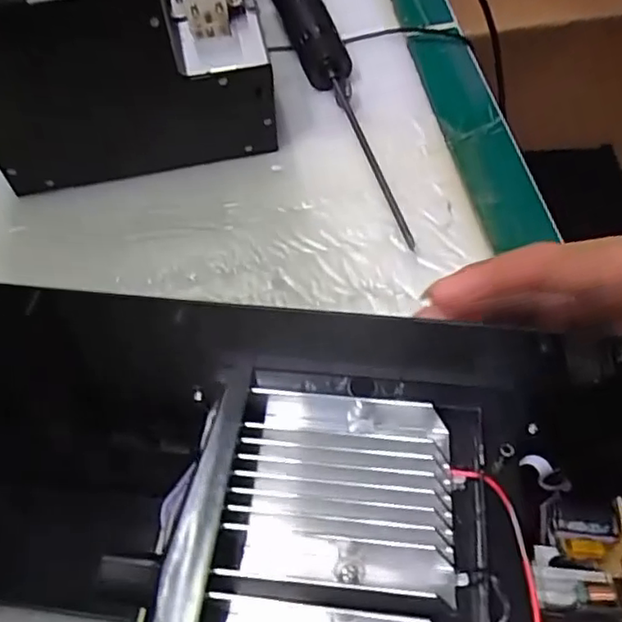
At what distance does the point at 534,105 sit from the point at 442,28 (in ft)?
2.13

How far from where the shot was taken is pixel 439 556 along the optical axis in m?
0.22

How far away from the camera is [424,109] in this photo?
1.501 ft

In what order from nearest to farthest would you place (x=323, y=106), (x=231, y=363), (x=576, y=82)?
(x=231, y=363)
(x=323, y=106)
(x=576, y=82)

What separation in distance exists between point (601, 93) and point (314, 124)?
0.84 meters

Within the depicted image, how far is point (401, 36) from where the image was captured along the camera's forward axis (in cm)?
49.3

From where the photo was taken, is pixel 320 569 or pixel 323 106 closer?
pixel 320 569

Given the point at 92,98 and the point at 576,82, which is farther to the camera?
the point at 576,82

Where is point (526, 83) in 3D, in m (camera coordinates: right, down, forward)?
(0.348, -0.369, 1.042)

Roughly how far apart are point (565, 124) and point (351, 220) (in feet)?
2.86

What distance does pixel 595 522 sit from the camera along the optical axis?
0.733ft

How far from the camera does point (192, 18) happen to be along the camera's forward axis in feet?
1.29

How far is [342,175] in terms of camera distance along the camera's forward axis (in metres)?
0.43

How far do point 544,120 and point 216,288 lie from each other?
91.7 cm

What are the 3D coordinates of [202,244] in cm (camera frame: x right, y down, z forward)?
(-7.0, -4.3, 41.0)

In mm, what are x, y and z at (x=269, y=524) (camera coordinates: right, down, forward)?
(-15, 76, 228)

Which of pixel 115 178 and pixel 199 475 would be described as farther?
pixel 115 178

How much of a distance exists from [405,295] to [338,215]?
0.07m

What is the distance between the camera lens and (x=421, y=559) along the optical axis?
0.716 feet

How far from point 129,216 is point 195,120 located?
0.249 feet

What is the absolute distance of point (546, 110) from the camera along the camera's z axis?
110.0 cm

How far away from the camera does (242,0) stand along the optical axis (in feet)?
1.37

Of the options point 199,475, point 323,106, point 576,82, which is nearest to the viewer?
point 199,475
